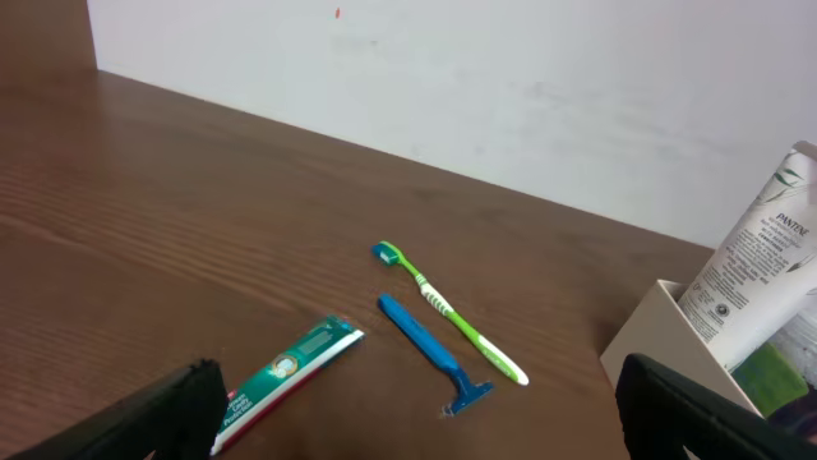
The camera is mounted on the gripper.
Rotate the picture 270 degrees clockwise. Does the white Pantene tube near x=738, y=302 end up below or above the long blue handle? Answer: above
If I drag the white Pantene tube near x=738, y=302 straight away from the teal toothpaste tube near x=333, y=336, which way does it move in the image, right or left? Answer: right
